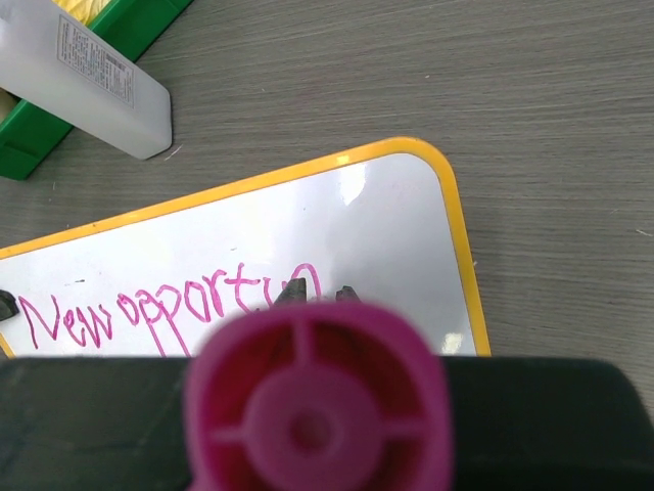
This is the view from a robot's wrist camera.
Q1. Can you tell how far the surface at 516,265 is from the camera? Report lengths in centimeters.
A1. It's roughly 25.4 cm from the lens.

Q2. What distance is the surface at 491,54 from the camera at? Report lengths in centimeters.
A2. 29.3 cm, roughly.

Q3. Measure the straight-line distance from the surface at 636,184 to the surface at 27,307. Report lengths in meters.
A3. roughly 0.376 m

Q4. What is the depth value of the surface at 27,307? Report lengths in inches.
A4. Looks like 9.5 in.

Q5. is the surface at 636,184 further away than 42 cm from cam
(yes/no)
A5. No.

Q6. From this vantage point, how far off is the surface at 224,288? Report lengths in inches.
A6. It's roughly 7.6 in from the lens.

